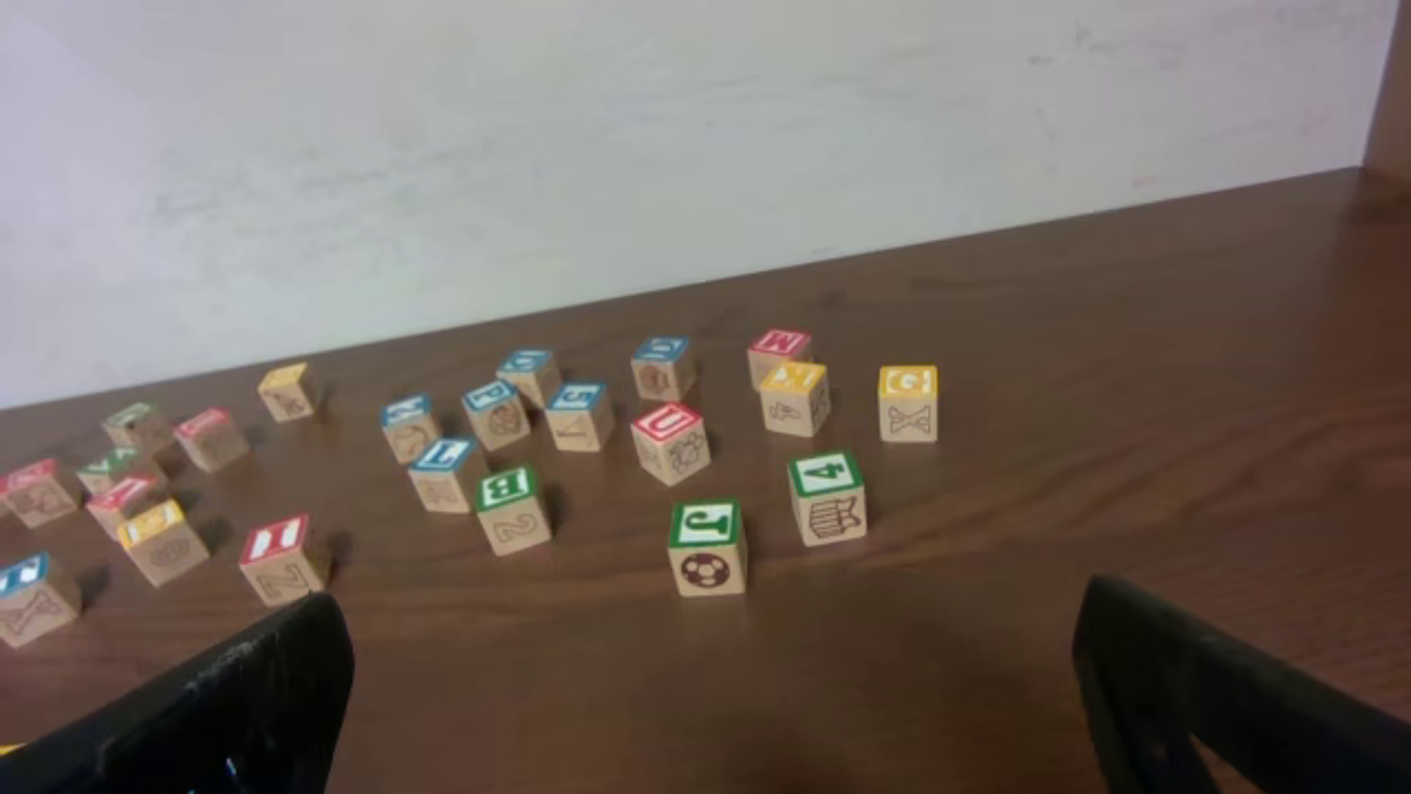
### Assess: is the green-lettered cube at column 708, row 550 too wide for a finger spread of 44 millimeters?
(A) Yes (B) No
B

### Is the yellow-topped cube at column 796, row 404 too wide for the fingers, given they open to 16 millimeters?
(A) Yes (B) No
A

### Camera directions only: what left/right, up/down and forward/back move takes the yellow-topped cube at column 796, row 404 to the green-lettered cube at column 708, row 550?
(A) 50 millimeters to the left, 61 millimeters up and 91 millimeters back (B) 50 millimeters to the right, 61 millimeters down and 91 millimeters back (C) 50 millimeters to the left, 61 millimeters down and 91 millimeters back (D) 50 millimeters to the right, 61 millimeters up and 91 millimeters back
C

